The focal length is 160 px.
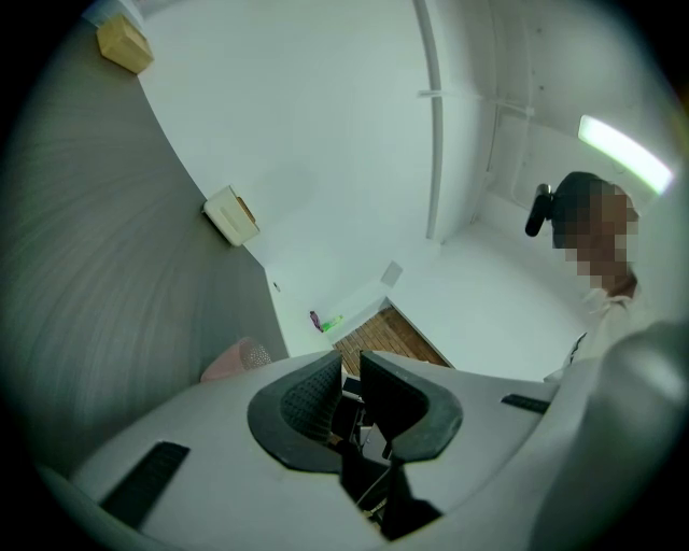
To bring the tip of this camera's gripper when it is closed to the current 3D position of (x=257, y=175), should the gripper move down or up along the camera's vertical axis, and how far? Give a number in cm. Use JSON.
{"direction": "up", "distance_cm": 40.1}

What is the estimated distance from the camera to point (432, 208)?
1144mm

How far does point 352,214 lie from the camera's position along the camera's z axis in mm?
830

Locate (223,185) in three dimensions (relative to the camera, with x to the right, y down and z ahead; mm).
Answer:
(-429, -302, 449)

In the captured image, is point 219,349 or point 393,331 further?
point 393,331

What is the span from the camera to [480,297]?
1124mm

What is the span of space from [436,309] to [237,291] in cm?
130.2

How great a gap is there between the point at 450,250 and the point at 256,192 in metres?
1.67

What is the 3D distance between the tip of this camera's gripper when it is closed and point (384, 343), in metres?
1.24

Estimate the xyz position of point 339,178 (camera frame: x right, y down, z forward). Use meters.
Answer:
(-0.030, -0.420, 0.666)

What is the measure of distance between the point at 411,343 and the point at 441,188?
118.0 centimetres

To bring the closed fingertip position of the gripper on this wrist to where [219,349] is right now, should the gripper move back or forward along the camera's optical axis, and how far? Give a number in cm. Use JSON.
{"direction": "forward", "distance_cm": 10.7}

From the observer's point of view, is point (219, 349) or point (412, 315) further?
point (412, 315)

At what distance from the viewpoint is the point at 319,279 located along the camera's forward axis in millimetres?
988

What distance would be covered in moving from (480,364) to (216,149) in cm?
177.6

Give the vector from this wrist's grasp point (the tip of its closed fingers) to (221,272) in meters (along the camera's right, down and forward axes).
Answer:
(-0.328, -0.051, 0.247)

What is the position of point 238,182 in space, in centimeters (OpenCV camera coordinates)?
(-38.3, -31.9, 47.2)

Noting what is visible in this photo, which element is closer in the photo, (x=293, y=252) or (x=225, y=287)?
(x=225, y=287)

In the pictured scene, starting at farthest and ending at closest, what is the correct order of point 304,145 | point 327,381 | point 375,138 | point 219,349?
point 375,138
point 304,145
point 219,349
point 327,381

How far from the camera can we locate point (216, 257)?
36.8 cm

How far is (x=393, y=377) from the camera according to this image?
0.07 metres

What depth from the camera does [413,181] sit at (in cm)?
89.9

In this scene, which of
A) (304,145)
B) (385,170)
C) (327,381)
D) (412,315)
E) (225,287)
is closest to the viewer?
(327,381)

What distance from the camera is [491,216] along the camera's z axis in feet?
4.75

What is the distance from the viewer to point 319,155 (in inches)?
22.09

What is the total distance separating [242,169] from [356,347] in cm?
132.1

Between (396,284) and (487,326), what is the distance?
802mm
